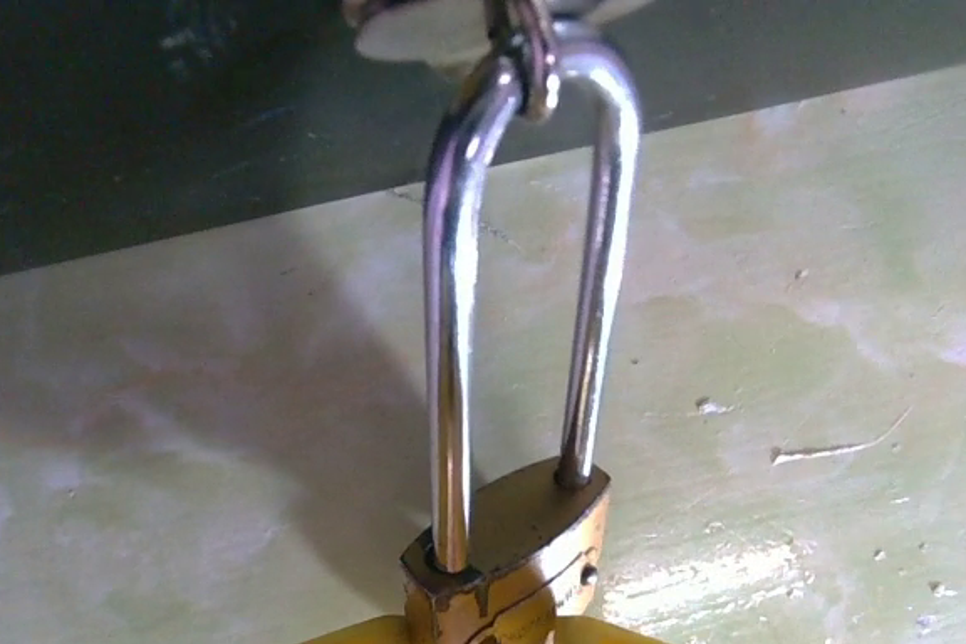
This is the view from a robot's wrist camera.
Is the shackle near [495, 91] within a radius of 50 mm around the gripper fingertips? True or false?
False
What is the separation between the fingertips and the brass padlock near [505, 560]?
1.5 cm
